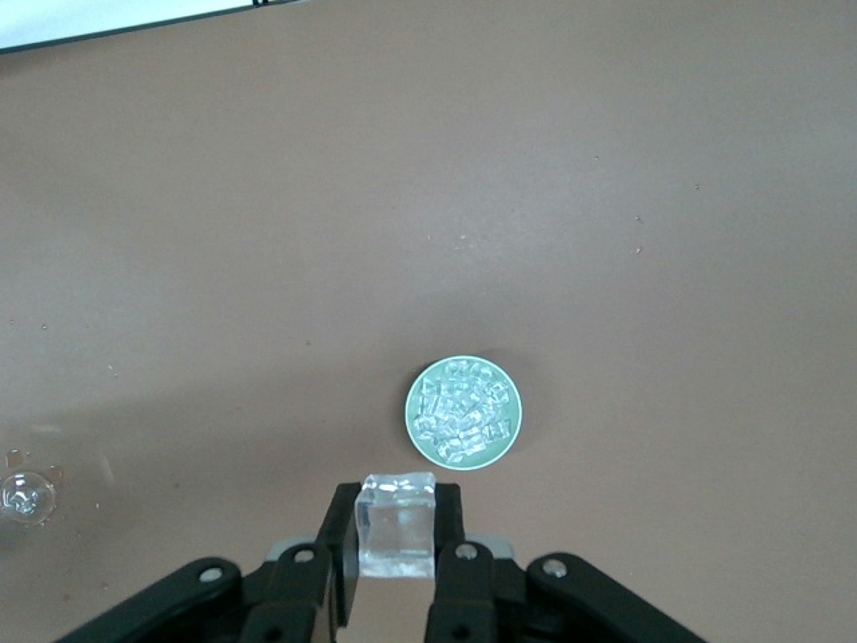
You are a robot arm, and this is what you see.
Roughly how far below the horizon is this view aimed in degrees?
86
